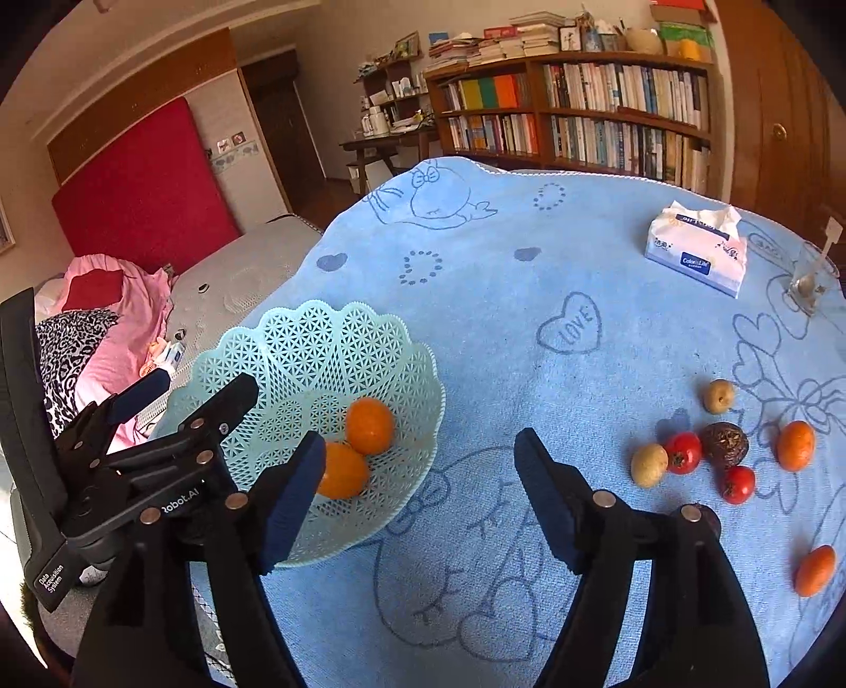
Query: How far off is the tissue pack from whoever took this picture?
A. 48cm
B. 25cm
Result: B
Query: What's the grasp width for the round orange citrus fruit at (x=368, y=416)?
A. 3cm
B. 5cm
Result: A
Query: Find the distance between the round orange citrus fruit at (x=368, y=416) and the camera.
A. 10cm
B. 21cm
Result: B
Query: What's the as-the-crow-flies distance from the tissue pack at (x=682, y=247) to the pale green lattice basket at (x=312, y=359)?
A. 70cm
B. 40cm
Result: B
